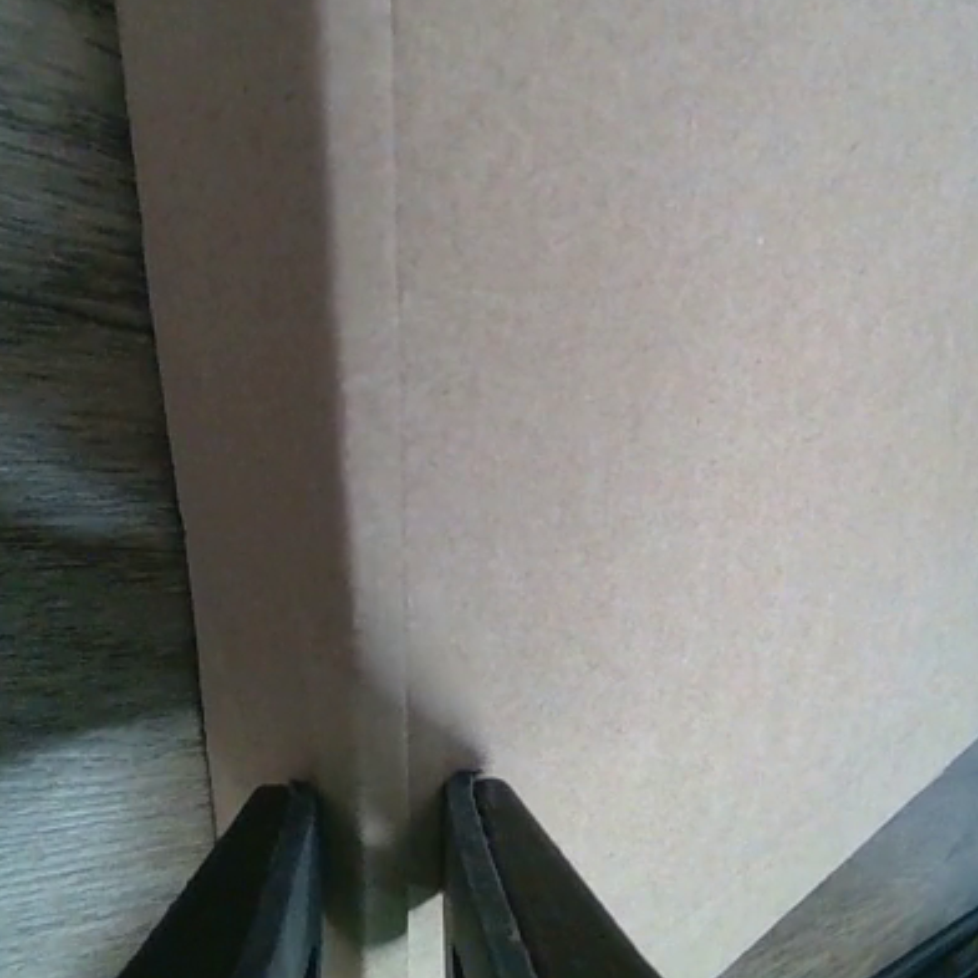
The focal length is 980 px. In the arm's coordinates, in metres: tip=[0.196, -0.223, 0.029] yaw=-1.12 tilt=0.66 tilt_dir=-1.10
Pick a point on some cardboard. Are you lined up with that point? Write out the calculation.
Cardboard: at (655, 287)
Going straight down, the gripper lands at: (382, 836)
Error right in the image ~ 0.039 m
Error up in the image ~ 0.047 m
Image right, in the arm's axes = (cos(yaw), sin(yaw)) = (cos(-1.12), sin(-1.12)) = (0.436, -0.900)
Image up, in the arm's axes = (-sin(yaw), cos(yaw)) = (0.900, 0.436)
Move = error right * image right + error up * image up = 0.039 * (0.436, -0.900) + 0.047 * (0.900, 0.436) = (0.059, -0.015) m
Goal = tip + move = (0.196, -0.223) + (0.059, -0.015) = (0.255, -0.238) m
Length of the move = sqrt(0.059**2 + (-0.015)**2) = 0.061 m
Lined up (within 0.02 m)? 0.061 >= 0.02, so no
